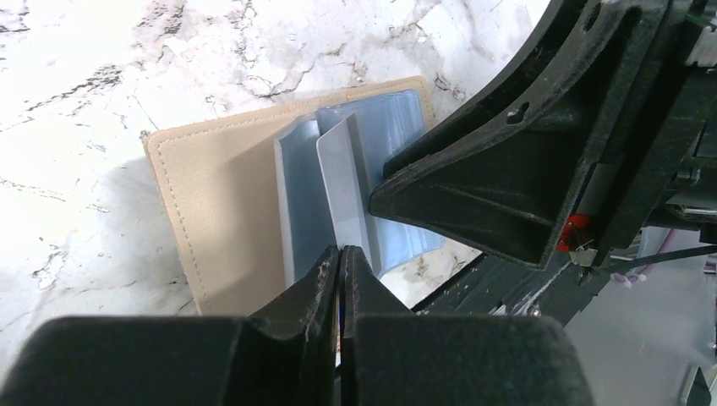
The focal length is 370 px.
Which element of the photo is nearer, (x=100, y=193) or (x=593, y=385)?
(x=100, y=193)

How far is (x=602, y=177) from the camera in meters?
0.128

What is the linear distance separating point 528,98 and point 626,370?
0.474m

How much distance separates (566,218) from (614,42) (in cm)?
6.1

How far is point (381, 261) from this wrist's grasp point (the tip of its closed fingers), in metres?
0.052

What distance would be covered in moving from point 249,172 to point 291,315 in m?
0.101

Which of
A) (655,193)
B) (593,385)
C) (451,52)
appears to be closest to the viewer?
(655,193)

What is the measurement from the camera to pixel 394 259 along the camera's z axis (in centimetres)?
20.4

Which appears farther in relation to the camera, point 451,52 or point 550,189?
point 451,52

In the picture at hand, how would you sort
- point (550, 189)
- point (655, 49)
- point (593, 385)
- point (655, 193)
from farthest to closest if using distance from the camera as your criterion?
point (593, 385)
point (550, 189)
point (655, 193)
point (655, 49)

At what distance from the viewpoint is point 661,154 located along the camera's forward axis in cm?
11.0

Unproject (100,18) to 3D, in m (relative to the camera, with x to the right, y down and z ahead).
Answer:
(-0.094, -0.068, 0.130)

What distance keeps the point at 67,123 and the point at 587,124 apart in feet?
0.580

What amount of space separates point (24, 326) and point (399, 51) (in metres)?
0.206

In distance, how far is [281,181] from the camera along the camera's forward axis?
6.16 inches

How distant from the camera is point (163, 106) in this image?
144 millimetres

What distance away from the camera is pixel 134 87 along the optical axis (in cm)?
13.8

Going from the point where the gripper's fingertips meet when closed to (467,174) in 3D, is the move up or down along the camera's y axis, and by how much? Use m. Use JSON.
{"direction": "up", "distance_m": 0.032}

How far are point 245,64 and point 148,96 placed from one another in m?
0.042

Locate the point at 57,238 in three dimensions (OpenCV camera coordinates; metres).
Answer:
(-0.109, 0.011, 0.130)

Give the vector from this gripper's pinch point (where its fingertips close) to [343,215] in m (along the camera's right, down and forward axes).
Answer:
(-0.001, -0.015, 0.020)

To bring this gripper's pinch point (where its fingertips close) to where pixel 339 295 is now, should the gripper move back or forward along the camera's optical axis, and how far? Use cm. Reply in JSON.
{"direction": "back", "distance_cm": 5.2}

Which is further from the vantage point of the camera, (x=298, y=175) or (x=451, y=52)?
(x=451, y=52)

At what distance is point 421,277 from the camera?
23.4 cm

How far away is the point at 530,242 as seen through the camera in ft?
0.505

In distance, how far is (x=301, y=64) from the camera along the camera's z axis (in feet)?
0.572

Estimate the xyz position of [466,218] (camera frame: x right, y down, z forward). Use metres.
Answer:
(0.046, 0.005, 0.163)
